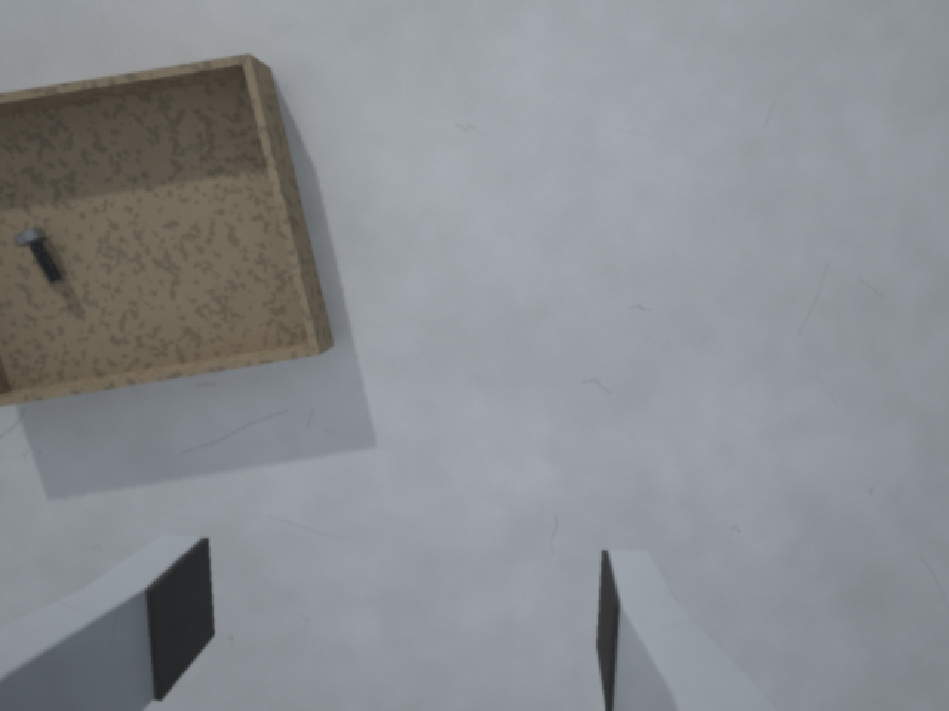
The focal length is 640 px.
Tell me whether the tray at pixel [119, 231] sits left of the fingers.
A: Yes
B: No
A: Yes
Please give the horizontal and the vertical move that line up the jaws with the bolt.
A: 15.5cm left; 7.1cm up
B: 15.5cm right; 7.1cm up
C: 15.5cm left; 7.1cm down
D: 15.5cm right; 7.1cm down
A: 15.5cm left; 7.1cm up
In the image from the wrist camera, what shift lines the gripper up on the spot at pixel [665, 384]?
A: 8.2cm right; 1.6cm up
B: 8.2cm left; 1.6cm up
A: 8.2cm right; 1.6cm up
The spot at pixel [558, 251] is on the left or the right of the end effector?
A: right
B: left
A: right
At what distance from the camera does the tray appear?
A: 45.5cm
B: 24.1cm
C: 12.8cm
B: 24.1cm
I'm aiming for the spot at pixel [364, 514]: left or right from here?
A: left
B: right
A: left
